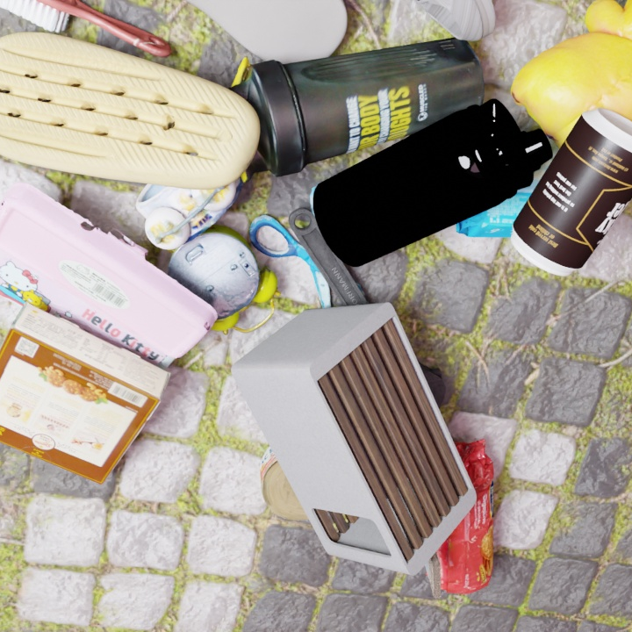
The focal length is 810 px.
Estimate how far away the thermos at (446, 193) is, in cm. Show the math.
Edges: (325, 242), (541, 129)
Real size across the line of sight ≈ 21.1 cm
Apparent size = √((541 − 325)² + (242 − 129)²) = 244 px
Distance from the camera = focal length × real size ÷ apparent size = 810 × 21.1 ÷ 244 = 70.0 cm
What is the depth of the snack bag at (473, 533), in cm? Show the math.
Edges: (461, 442), (460, 594)
Real size across the line of sight ≈ 16.6 cm
Apparent size = √((461 − 460)² + (594 − 442)²) = 152 px
Distance from the camera = focal length × real size ÷ apparent size = 810 × 16.6 ÷ 152 = 88.5 cm
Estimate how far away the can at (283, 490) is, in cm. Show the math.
Edges: (266, 450), (304, 521)
Real size across the line of sight ≈ 8.6 cm
Apparent size = √((304 − 266)² + (521 − 450)²) = 81 px
Distance from the camera = focal length × real size ÷ apparent size = 810 × 8.6 ÷ 81 = 86.0 cm
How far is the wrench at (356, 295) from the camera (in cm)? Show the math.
Edges: (290, 213), (442, 404)
Real size across the line of sight ≈ 24.5 cm
Apparent size = √((442 − 290)² + (404 − 213)²) = 244 px
Distance from the camera = focal length × real size ÷ apparent size = 810 × 24.5 ÷ 244 = 81.3 cm
